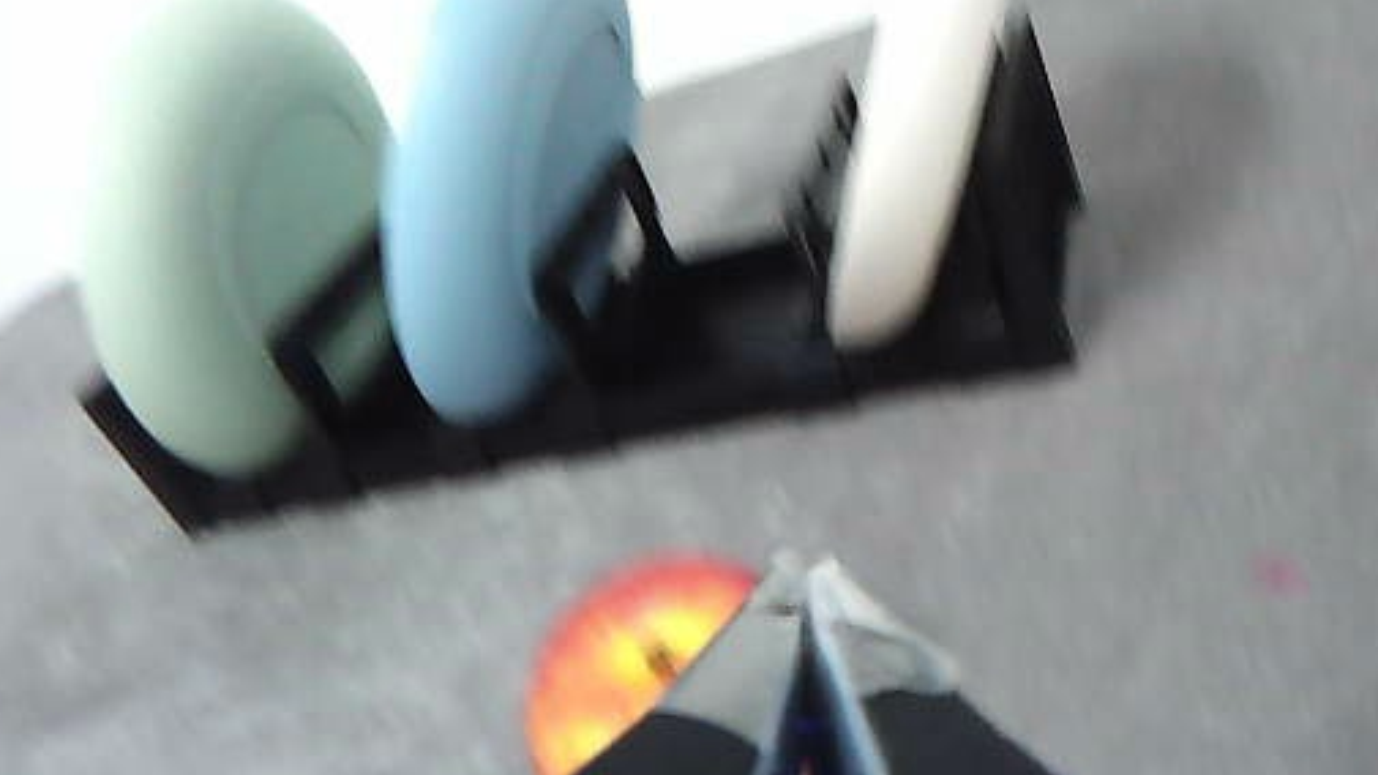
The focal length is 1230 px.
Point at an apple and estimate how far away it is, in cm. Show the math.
Pixel: (615, 653)
Endpoints: (527, 741), (710, 558)
Apparent size = √((710 - 527)² + (741 - 558)²) = 259 px
Real size ≈ 5.8 cm
Depth = focal length · real size / apparent size = 1230 · 5.8 / 259 = 27.5 cm
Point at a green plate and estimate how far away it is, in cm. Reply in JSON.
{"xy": [233, 219], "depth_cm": 45.5}
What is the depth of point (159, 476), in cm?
52.2
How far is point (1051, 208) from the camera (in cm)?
44.7
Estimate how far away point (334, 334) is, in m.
0.504
